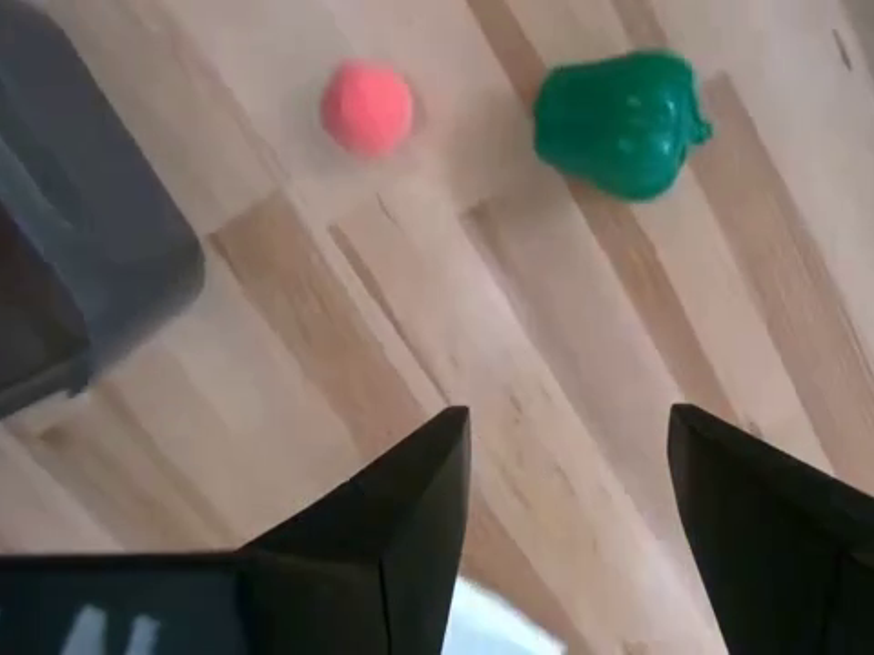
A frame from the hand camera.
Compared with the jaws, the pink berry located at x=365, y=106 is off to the left.
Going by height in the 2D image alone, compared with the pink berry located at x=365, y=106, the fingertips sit lower.
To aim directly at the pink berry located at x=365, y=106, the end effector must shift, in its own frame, up.
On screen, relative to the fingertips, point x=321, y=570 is lower.
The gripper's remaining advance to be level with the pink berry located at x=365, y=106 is 116 millimetres.
